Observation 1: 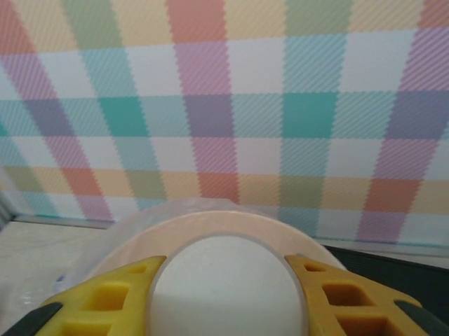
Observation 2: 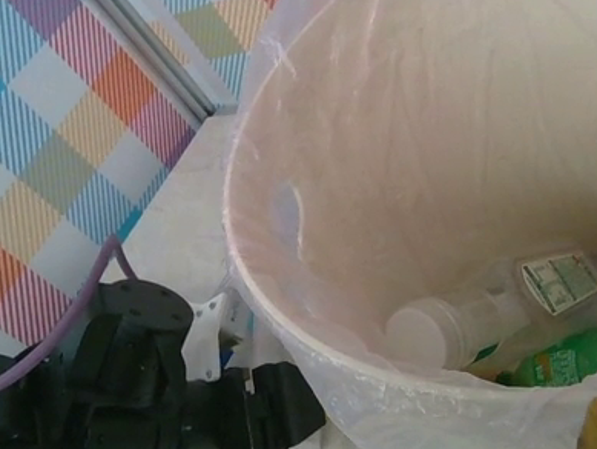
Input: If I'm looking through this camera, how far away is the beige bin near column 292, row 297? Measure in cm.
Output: 20.3
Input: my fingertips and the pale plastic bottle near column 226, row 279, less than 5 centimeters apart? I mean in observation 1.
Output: yes
